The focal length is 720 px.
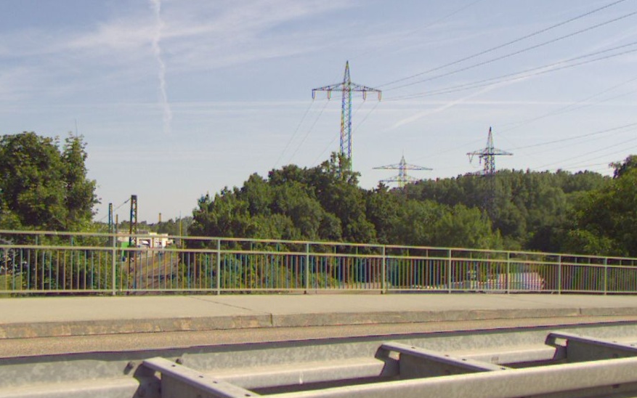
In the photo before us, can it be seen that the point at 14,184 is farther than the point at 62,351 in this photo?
Yes

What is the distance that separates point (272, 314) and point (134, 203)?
3580cm

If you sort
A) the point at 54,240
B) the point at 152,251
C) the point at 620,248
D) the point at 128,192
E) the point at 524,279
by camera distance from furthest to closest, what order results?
the point at 128,192
the point at 620,248
the point at 524,279
the point at 54,240
the point at 152,251

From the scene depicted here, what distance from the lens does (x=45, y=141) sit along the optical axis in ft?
56.9

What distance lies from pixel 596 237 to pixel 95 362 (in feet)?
92.5

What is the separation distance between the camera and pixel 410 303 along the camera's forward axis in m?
15.0

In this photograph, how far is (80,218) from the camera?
718 inches

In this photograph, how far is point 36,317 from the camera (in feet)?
32.2

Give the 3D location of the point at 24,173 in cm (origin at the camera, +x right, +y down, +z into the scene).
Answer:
(-727, -65, 1684)

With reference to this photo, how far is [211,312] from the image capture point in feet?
38.7

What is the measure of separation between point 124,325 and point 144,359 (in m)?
3.22

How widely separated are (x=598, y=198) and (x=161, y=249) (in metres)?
26.6

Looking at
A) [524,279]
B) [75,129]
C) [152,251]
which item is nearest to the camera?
[152,251]

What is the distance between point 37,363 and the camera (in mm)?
7280

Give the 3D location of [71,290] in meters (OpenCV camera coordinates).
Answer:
(-4.79, 1.70, 13.28)

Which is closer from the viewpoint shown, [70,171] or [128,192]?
[70,171]

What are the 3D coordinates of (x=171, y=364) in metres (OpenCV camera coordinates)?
(-1.60, 1.74, 7.59)

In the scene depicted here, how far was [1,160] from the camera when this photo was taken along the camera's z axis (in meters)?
17.6

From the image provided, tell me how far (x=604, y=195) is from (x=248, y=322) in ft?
92.1

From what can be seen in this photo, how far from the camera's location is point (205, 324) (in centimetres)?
1176

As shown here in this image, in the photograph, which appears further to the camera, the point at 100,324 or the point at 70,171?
the point at 70,171

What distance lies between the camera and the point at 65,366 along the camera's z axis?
23.6ft

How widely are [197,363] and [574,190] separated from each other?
1276 inches
